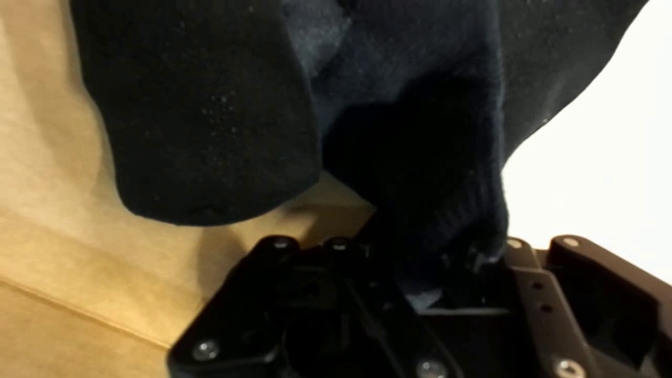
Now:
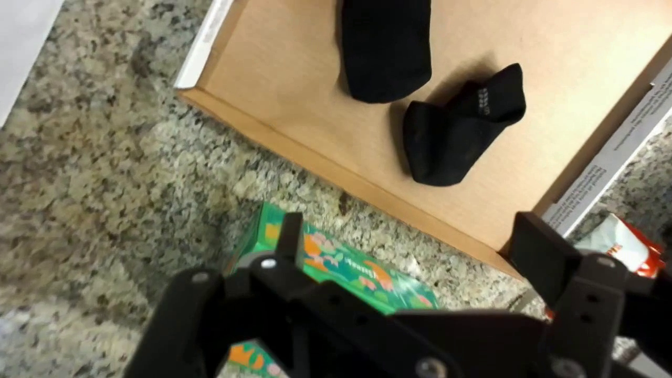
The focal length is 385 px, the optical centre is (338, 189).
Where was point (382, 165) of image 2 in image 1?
hidden
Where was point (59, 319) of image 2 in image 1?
out of view
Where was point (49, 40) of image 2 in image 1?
out of view
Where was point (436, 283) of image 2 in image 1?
out of view
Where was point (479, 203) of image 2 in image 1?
out of view
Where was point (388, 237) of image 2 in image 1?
out of view
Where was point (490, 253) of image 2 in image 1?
out of view
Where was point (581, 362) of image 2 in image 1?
on the gripper
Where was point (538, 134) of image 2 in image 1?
hidden
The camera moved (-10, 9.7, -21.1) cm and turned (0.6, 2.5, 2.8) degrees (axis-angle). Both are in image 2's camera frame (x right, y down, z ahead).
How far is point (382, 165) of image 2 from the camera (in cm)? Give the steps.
Match in image 1: hidden, so can't triangulate
Depth ≈ 39.7 cm
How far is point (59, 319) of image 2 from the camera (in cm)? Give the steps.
Match in image 1: out of view, so can't triangulate
Depth ≈ 29.8 cm
